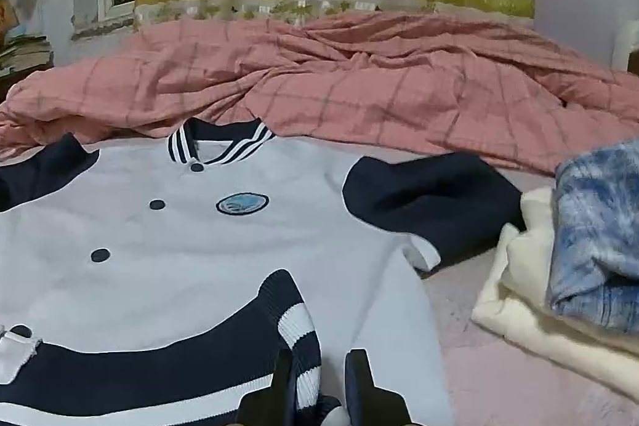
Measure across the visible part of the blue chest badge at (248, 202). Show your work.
True span ~ 5.8 cm
Endpoints: (216, 207), (268, 200)
Span in pixels = sqrt((268 - 216)**2 + (207 - 200)**2) = 52 px
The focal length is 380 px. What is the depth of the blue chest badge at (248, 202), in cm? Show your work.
Depth = focal length * true span / span in pixels = 380 * 5.8 / 52 = 42.4 cm
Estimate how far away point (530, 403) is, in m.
0.184
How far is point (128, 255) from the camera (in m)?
0.293
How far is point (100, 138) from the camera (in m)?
0.668
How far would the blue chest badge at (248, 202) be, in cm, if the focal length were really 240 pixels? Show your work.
Depth = focal length * true span / span in pixels = 240 * 5.8 / 52 = 26.8 cm
